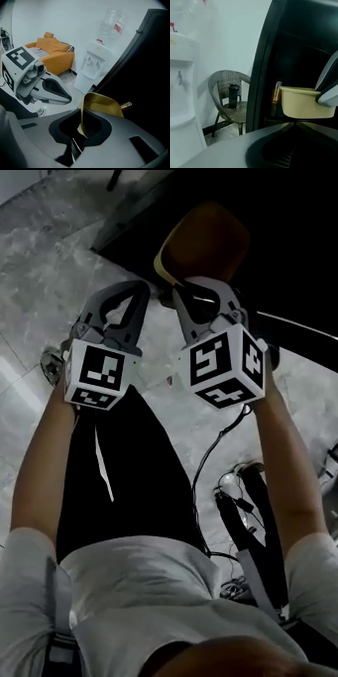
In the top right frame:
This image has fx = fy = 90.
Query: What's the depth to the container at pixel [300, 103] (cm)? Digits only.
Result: 11.2
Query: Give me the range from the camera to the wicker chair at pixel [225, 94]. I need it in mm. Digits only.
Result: 894
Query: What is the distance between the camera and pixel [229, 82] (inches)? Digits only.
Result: 36.6
